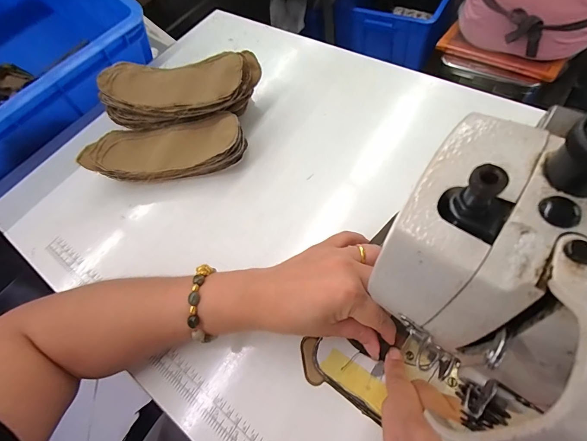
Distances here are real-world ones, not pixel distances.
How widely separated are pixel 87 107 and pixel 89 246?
263 mm

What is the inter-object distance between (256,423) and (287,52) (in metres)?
0.530

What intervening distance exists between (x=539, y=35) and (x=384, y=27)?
1.477 feet

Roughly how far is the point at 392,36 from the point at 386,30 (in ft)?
0.095

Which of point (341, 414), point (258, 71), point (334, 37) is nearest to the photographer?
point (341, 414)

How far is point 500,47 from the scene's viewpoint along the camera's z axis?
78.6 cm

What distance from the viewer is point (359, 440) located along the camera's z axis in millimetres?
253

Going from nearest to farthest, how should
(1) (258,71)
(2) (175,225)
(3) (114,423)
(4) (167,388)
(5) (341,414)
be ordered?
1. (5) (341,414)
2. (4) (167,388)
3. (2) (175,225)
4. (1) (258,71)
5. (3) (114,423)

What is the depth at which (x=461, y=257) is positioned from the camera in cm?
9.8

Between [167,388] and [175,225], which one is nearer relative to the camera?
[167,388]

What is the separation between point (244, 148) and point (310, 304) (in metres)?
0.246

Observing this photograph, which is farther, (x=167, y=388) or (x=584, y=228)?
(x=167, y=388)

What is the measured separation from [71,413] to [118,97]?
61.6cm

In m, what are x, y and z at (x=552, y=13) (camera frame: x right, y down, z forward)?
(0.602, -0.480, 0.694)

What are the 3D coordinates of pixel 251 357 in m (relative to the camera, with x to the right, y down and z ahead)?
(-0.042, 0.136, 0.296)

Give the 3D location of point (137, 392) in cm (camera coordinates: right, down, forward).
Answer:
(-34.7, 38.1, 66.3)

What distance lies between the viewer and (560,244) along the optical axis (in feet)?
0.288

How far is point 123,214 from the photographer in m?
0.392

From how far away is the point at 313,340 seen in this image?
0.971 feet

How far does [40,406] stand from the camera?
0.776ft

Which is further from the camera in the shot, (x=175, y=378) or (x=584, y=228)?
(x=175, y=378)

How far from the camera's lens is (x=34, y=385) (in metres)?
0.240

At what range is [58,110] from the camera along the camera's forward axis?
1.526ft
